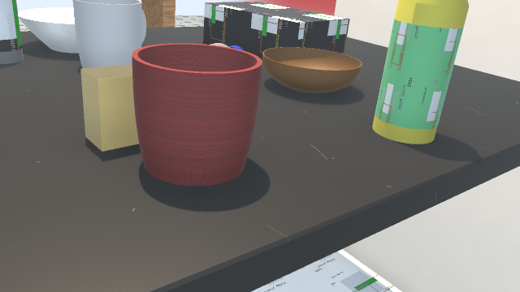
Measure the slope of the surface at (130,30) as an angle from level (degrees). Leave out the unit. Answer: 89
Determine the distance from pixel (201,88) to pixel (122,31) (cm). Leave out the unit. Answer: 29.9
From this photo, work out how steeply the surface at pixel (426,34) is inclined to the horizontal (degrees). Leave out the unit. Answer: 90
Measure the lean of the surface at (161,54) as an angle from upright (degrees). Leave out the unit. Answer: 0
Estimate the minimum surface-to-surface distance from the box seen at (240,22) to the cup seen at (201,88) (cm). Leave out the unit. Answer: 28.7
